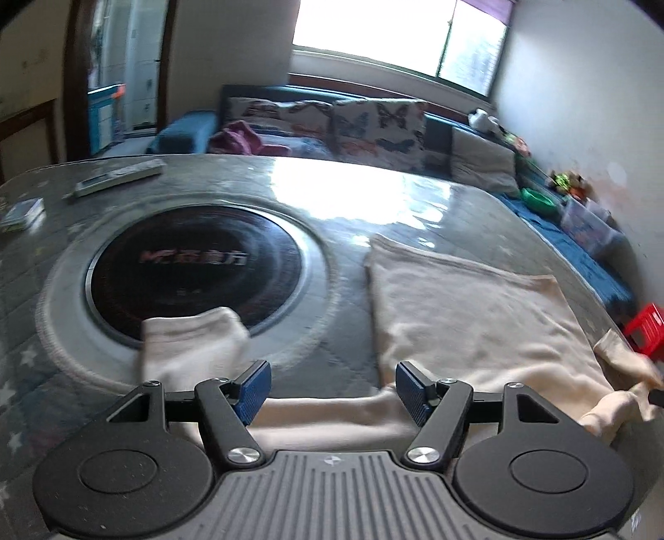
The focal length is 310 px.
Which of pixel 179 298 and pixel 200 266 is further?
pixel 200 266

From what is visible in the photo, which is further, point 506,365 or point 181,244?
point 181,244

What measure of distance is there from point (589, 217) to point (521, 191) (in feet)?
2.296

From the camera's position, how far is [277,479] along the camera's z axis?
0.053m

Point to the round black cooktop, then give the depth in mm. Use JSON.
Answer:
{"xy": [195, 270], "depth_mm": 282}

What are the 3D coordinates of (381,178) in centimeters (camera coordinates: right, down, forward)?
(9.5, -22.4, 56.9)

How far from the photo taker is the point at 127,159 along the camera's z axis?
0.479 metres

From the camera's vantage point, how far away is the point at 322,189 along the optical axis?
1.545 feet

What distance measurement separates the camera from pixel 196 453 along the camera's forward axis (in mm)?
58

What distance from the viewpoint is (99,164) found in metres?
0.451

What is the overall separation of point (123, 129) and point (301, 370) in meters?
4.072

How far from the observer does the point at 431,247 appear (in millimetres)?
396

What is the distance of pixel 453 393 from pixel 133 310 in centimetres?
25.4

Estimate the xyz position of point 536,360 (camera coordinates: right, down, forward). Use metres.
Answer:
(0.209, 0.069, 0.260)

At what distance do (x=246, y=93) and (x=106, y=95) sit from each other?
1.985 meters

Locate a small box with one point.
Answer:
[23, 210]

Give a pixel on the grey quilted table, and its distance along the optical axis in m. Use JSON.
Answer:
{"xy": [353, 200], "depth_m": 0.460}

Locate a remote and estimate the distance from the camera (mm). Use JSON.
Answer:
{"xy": [120, 177], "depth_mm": 384}

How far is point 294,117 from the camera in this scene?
1.575 m

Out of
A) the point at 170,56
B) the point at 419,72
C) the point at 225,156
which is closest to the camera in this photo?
the point at 225,156

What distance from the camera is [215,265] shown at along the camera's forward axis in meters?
0.293
